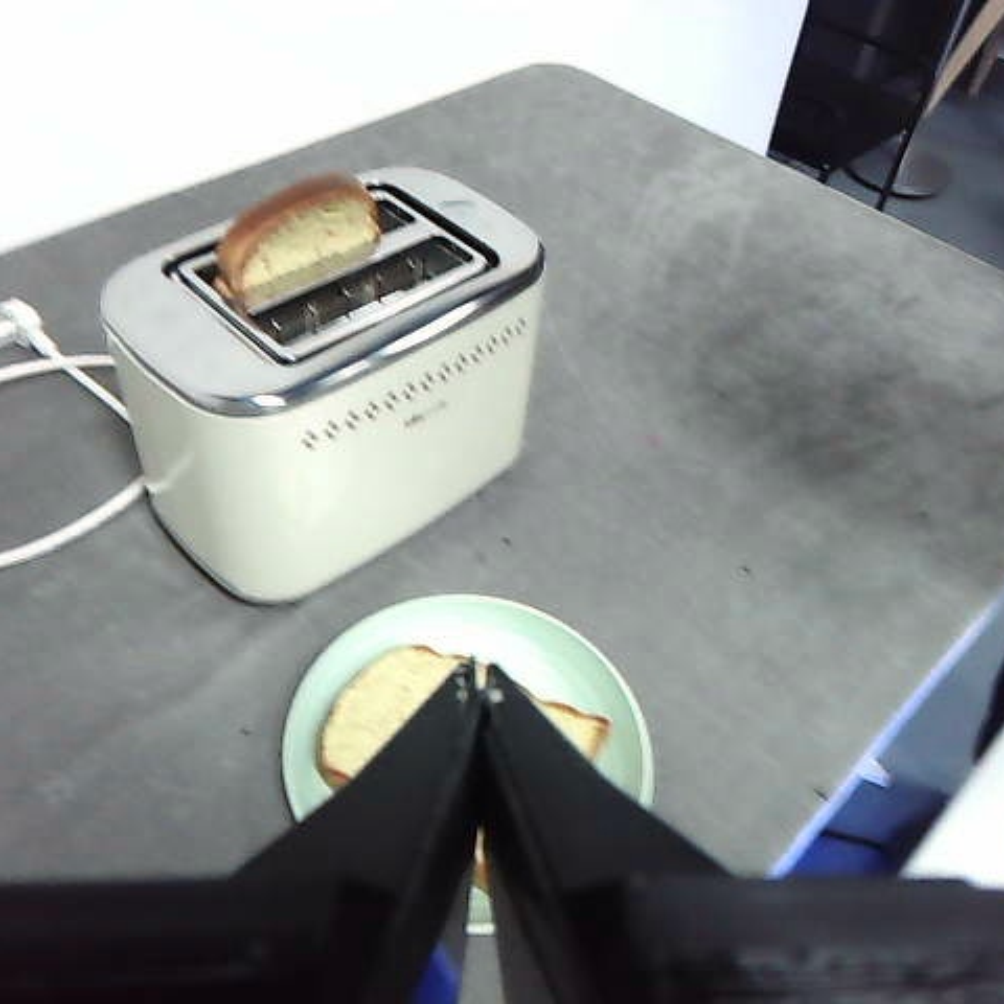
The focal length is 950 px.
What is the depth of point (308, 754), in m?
0.528
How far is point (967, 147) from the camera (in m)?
2.775
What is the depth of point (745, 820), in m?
0.524
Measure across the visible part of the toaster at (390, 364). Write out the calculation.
True span ≈ 25.2 cm
Edge pixels: (138, 451), (538, 314)
Apparent span = √((538 − 138)² + (451 − 314)²) = 423 px
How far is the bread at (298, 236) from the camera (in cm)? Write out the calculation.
True span ≈ 9.8 cm
Edge pixels: (218, 274), (373, 201)
Apparent span = √((373 − 218)² + (274 − 201)²) = 171 px
Distance = focal length × true span / apparent span = 950 × 9.8 / 171 = 54.4 cm
